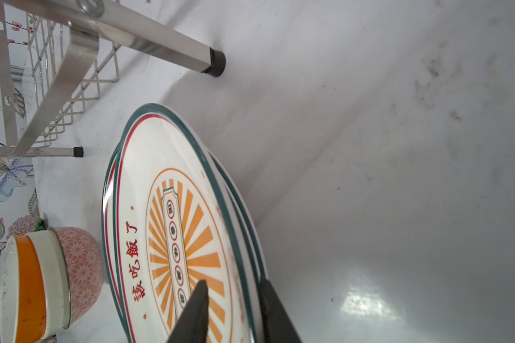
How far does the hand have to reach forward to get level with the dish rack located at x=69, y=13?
~4.4 centimeters
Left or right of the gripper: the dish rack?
Left
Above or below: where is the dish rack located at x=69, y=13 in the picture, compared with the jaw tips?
Above
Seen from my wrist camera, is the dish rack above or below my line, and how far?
9.8 centimeters up
